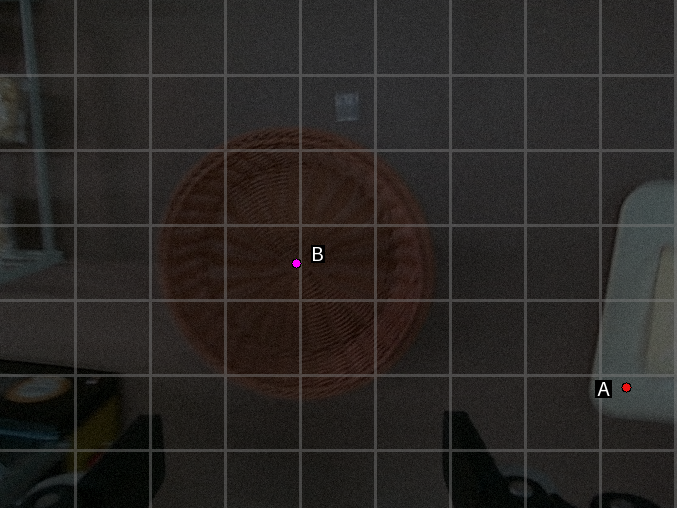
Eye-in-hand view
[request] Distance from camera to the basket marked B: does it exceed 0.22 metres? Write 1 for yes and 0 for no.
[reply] 1
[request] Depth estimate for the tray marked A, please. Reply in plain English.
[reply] 0.548 metres, roughly.
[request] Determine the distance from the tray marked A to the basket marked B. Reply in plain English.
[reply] Straight line: 0.404 metres.
